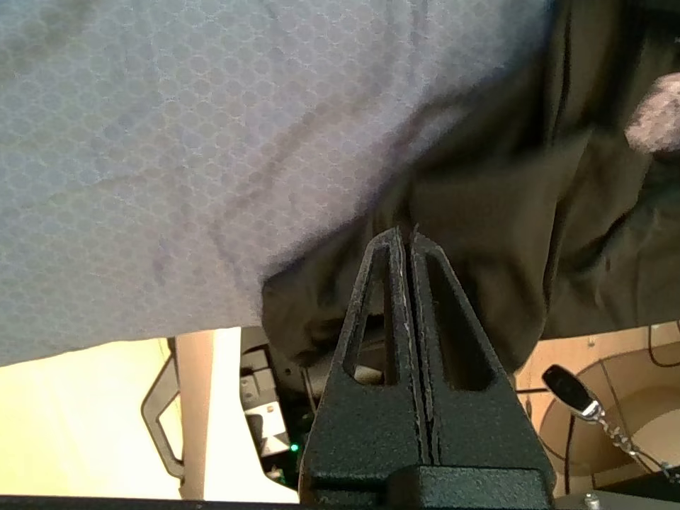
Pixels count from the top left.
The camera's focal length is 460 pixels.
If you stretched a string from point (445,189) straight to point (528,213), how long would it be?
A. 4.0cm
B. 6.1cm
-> A. 4.0cm
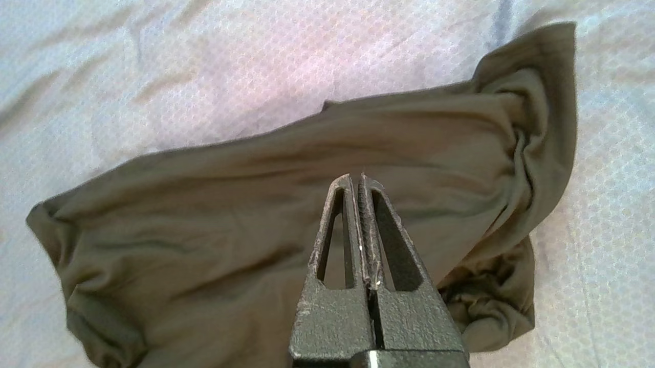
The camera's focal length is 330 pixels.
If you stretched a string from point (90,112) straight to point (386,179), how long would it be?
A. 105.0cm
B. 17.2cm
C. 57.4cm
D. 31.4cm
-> D. 31.4cm
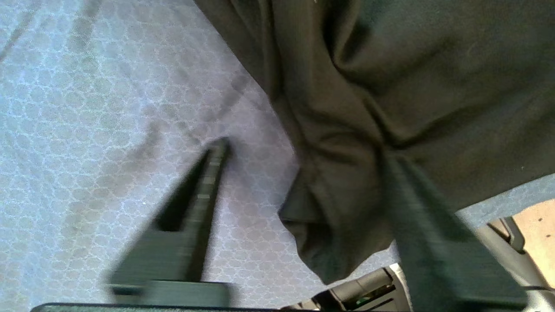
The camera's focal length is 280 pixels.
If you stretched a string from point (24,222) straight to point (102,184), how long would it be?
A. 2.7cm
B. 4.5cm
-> B. 4.5cm
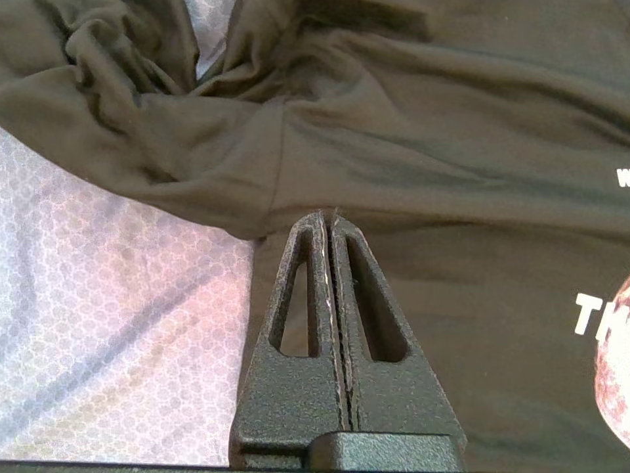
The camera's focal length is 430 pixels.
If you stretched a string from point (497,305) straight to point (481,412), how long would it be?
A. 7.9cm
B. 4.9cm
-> B. 4.9cm
